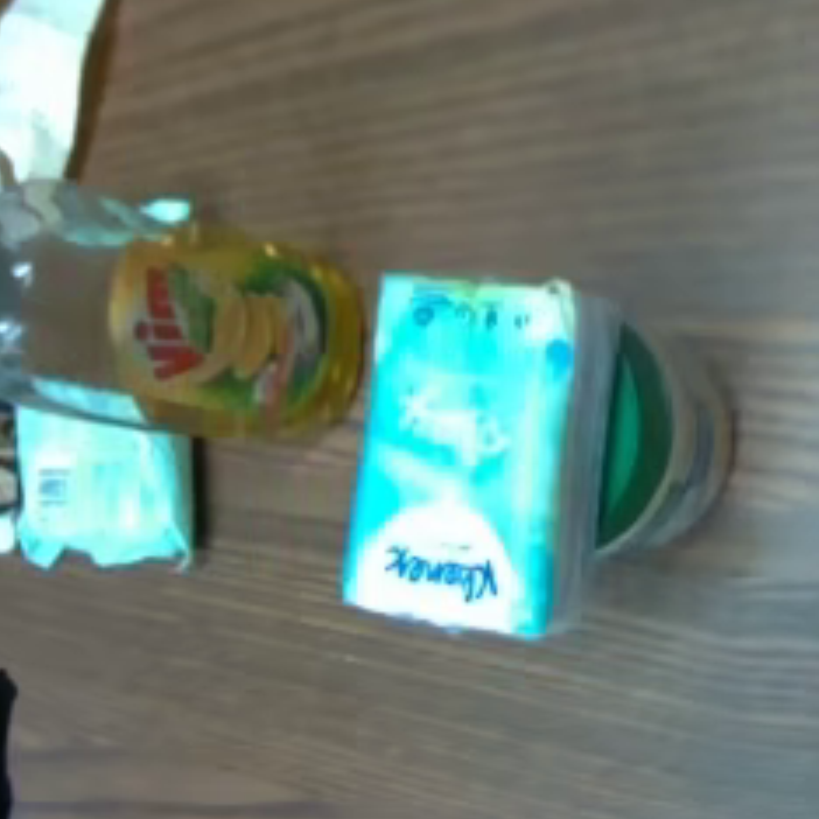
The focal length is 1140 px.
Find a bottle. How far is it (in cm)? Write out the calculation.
Location: (117, 316)
Opposite edges: (66, 414), (127, 206)
Size in the image = √((127 − 66)² + (414 − 206)²) = 217 px
True size ≈ 5.6 cm
Distance = focal length × true size / size in the image = 1140 × 5.6 / 217 = 29.4 cm
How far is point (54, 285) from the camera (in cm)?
27.3
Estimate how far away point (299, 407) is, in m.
0.362
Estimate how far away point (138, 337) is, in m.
0.292
